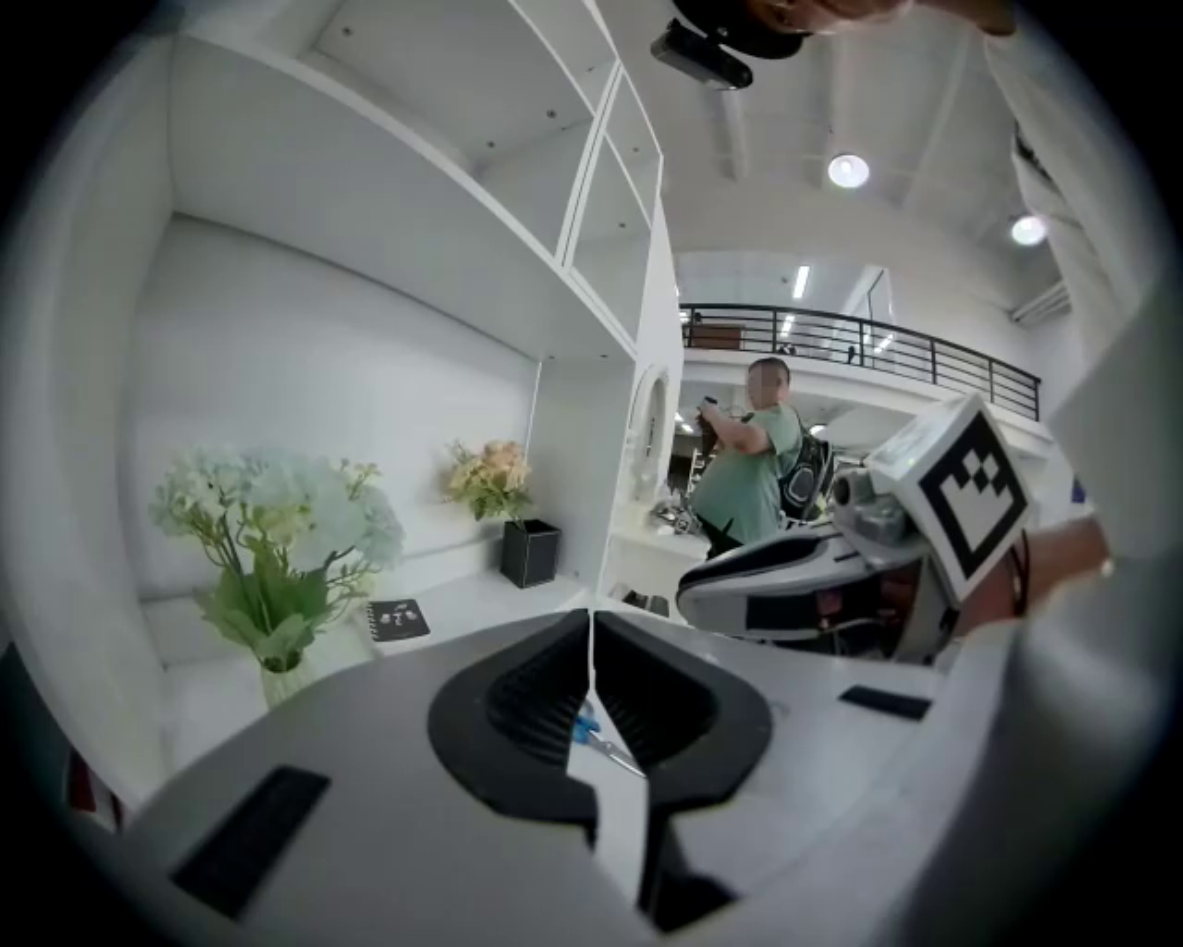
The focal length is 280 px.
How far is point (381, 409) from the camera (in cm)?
35.6
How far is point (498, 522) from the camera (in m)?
0.625
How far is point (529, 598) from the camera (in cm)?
50.4
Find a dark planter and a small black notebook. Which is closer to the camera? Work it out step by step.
Dark planter: pixel (527, 550), depth ≈ 52.7 cm
Small black notebook: pixel (396, 620), depth ≈ 33.4 cm
Comparison: 33.4 < 52.7
Answer: small black notebook
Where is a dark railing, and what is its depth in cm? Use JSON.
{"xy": [782, 330], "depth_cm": 366.7}
